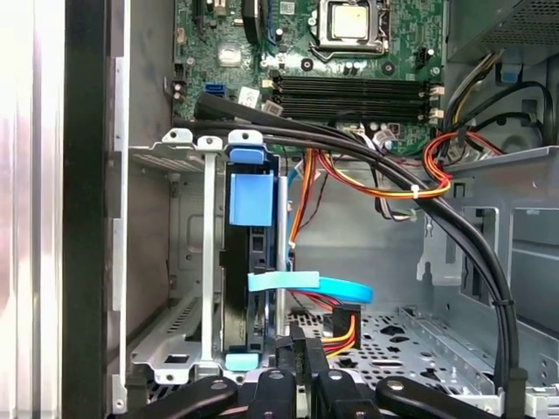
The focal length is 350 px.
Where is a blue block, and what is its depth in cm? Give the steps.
Position in the image: (251, 191)
Edge pixels: (250, 225), (252, 174)
Apparent size = sqrt((252 - 250)^2 + (225 - 174)^2) = 51 px
True size ≈ 2.5 cm
Distance from the camera = focal length * true size / apparent size = 350 * 2.5 / 51 = 17.2 cm
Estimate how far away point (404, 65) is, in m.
0.316
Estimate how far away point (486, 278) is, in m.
0.209
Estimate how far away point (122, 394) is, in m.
0.165
